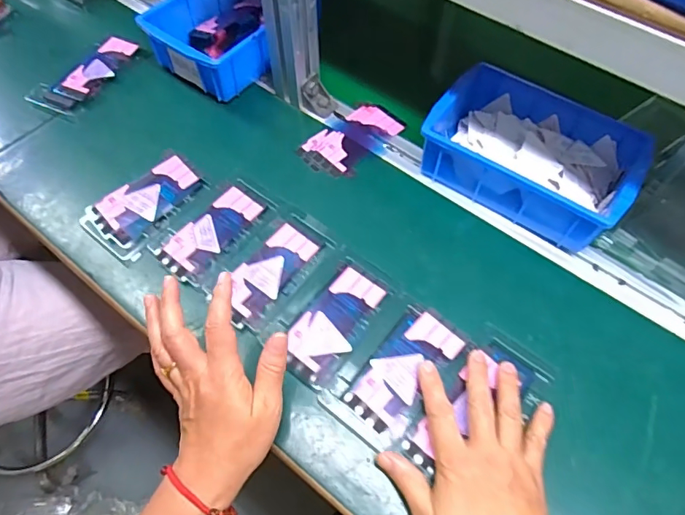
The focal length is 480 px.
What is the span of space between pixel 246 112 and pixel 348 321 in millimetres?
296

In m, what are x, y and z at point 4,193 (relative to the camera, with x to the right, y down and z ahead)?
(-0.358, -0.068, 0.509)

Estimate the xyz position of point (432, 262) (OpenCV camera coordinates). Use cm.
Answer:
(9.0, 0.5, 48.3)

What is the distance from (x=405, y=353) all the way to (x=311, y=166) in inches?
9.20

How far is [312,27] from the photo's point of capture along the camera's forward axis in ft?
1.69

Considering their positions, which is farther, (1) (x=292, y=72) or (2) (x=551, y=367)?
(1) (x=292, y=72)

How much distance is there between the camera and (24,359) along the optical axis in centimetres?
60.8

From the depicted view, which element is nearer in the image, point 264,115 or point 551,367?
point 551,367

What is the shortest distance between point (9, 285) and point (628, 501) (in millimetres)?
712

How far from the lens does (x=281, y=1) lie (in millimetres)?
469

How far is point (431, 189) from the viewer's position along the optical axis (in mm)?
521

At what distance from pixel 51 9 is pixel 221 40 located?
0.32m

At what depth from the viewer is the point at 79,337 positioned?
63.1cm

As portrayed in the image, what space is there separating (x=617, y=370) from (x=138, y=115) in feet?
1.84

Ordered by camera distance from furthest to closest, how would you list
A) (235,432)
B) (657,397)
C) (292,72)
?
(292,72) → (657,397) → (235,432)

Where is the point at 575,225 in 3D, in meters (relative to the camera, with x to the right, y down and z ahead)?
(0.218, -0.030, 0.453)

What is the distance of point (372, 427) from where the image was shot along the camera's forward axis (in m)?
0.39

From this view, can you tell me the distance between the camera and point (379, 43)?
79.2cm

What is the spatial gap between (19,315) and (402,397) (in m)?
0.50

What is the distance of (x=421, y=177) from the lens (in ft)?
1.75

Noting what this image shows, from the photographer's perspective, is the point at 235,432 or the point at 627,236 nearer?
the point at 235,432

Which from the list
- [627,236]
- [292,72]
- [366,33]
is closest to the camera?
[627,236]

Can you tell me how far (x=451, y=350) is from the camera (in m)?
0.42
